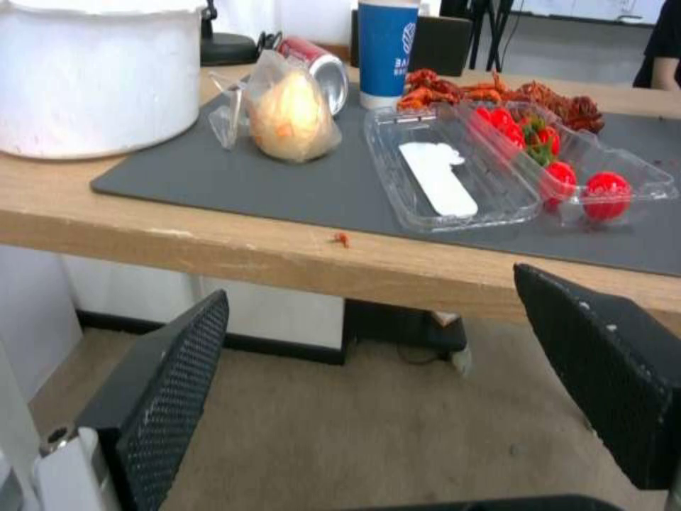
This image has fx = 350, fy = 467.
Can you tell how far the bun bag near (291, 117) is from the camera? Approximately 303 millimeters.
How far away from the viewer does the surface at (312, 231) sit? Approximately 239 millimeters.
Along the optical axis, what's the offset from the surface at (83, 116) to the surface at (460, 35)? Approximately 391 millimeters.
